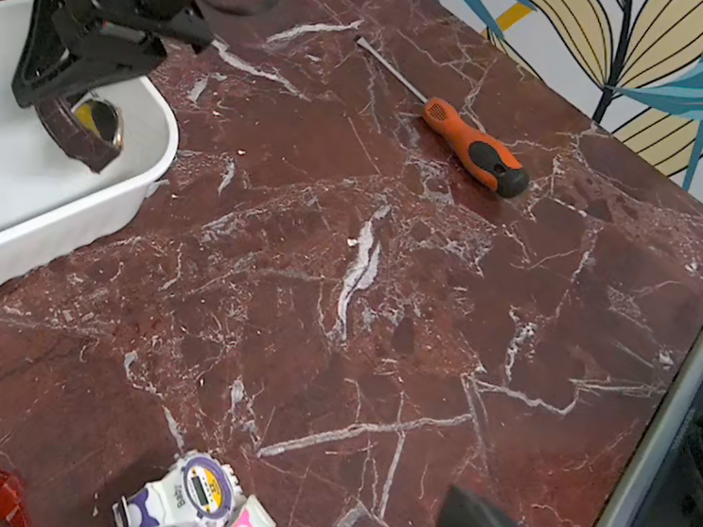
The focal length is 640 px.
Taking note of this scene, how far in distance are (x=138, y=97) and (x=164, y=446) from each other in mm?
196

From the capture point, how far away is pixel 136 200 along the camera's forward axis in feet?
1.18

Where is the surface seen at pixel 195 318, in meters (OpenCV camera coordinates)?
(-0.094, 0.032, 0.386)

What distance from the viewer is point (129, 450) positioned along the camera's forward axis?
32.6cm

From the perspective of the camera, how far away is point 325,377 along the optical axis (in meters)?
0.41

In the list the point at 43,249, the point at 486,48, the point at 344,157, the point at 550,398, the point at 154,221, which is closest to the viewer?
the point at 43,249

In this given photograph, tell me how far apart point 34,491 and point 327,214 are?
0.895 ft

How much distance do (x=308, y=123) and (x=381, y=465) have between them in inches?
10.10

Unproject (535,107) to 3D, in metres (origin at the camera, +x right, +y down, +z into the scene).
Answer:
(0.166, -0.146, 0.698)

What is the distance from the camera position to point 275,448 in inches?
14.58

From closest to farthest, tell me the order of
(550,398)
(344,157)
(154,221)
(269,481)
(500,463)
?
(269,481), (154,221), (500,463), (550,398), (344,157)

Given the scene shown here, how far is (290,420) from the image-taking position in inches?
15.12

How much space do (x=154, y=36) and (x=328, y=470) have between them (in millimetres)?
238

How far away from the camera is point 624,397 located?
1.716 ft

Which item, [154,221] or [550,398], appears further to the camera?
[550,398]

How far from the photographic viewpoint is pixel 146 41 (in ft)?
0.95

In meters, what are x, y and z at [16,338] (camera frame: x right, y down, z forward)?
(-0.180, 0.042, 0.322)

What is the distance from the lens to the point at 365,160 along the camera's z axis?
0.54 meters

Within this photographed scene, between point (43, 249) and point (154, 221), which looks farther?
point (154, 221)

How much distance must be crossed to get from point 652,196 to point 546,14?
8.10 inches

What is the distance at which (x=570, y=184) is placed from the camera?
646mm

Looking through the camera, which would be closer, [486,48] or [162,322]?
[162,322]

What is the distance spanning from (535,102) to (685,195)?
146mm
